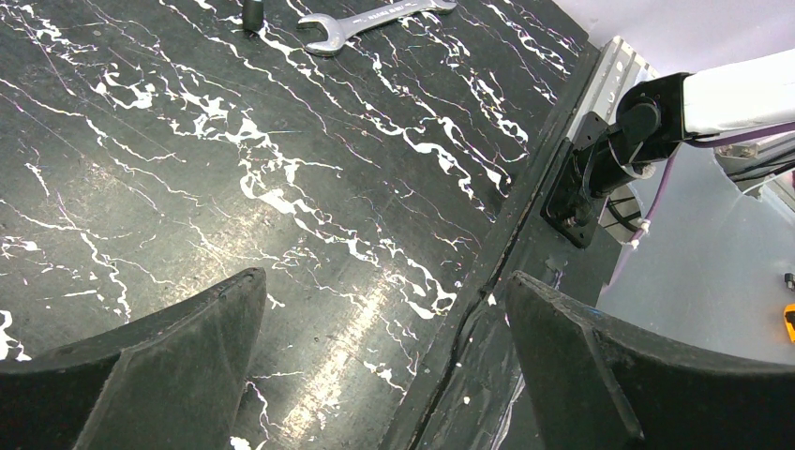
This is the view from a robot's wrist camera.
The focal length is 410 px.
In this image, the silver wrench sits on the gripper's left.
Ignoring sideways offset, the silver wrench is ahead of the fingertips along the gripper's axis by 14 inches.
